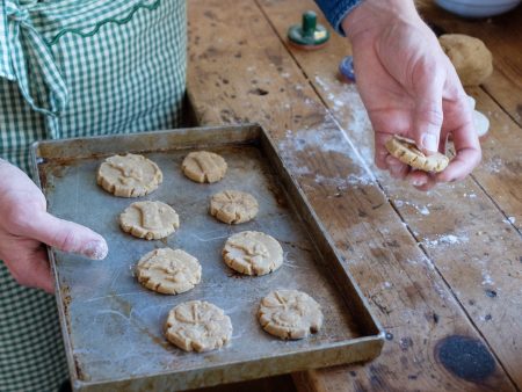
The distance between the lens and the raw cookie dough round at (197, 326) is 103.1 cm.
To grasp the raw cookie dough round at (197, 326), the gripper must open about 6.3 cm.
